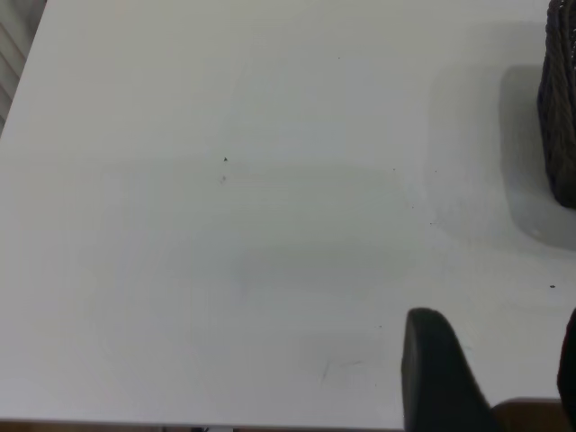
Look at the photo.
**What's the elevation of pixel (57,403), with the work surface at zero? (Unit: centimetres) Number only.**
0.0

